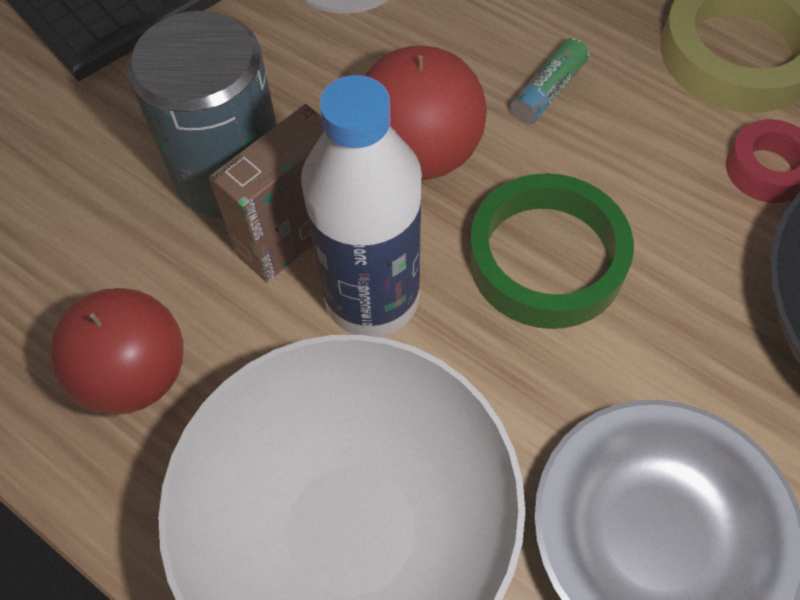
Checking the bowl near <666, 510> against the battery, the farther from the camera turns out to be the battery.
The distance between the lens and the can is 44.1 cm.
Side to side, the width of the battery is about 2.0 cm.
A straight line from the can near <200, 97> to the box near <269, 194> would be 6.2 cm long.
